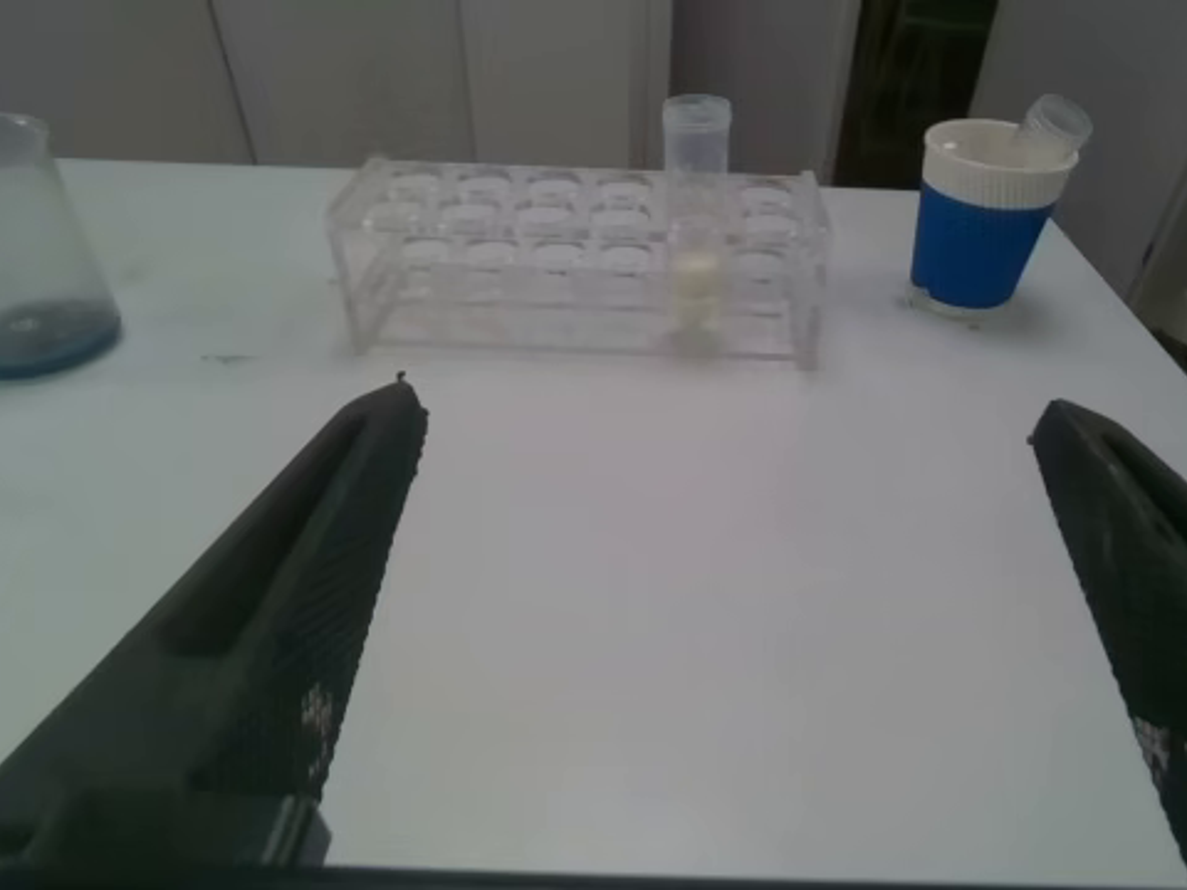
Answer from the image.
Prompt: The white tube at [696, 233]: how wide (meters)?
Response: 0.031 meters

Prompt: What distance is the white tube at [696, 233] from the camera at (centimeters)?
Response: 38.7 centimeters

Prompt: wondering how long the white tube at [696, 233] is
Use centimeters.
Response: 12.4 centimeters

